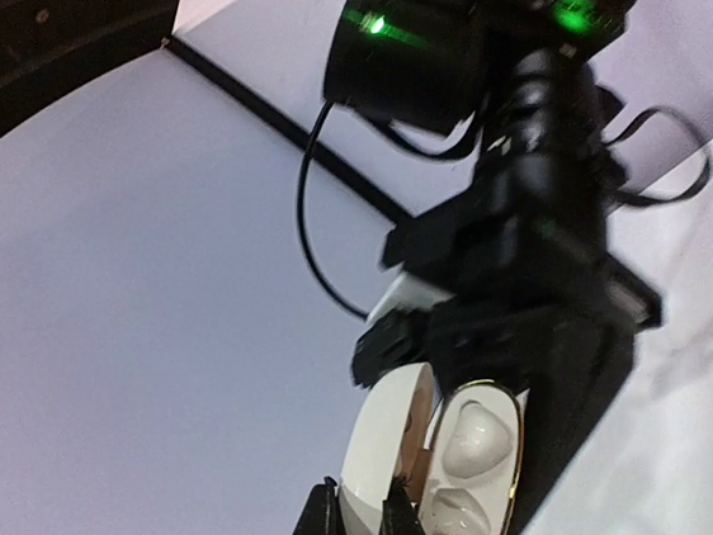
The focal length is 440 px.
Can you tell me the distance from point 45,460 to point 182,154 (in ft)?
1.947

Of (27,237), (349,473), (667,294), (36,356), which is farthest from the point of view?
(27,237)

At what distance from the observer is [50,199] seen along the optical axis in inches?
24.30

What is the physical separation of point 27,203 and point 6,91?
3.011 metres

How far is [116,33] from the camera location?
117.36 inches

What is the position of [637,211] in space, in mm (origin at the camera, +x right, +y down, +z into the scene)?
(402, -81, 531)

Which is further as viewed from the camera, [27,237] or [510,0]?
[27,237]

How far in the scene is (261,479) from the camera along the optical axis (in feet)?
1.882

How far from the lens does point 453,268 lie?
0.430 feet

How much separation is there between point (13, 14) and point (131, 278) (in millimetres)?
3341

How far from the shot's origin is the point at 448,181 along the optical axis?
82.7cm

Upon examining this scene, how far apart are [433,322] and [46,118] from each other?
88.5cm

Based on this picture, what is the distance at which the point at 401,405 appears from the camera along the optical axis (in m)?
0.102

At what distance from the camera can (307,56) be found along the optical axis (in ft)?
2.537

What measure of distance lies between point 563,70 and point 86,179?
2.512 ft

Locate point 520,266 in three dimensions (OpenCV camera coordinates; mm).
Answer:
(43, 0, 109)

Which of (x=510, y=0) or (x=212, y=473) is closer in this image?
(x=510, y=0)

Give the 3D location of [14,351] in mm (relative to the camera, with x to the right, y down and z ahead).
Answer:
(-501, 124, 493)

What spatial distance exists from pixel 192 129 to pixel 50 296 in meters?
0.436

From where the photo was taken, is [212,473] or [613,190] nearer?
[613,190]

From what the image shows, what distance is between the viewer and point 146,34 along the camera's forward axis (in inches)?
127.02

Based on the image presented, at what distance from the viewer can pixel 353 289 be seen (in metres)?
0.797

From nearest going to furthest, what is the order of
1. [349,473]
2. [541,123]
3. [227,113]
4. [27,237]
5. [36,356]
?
[349,473], [541,123], [36,356], [27,237], [227,113]
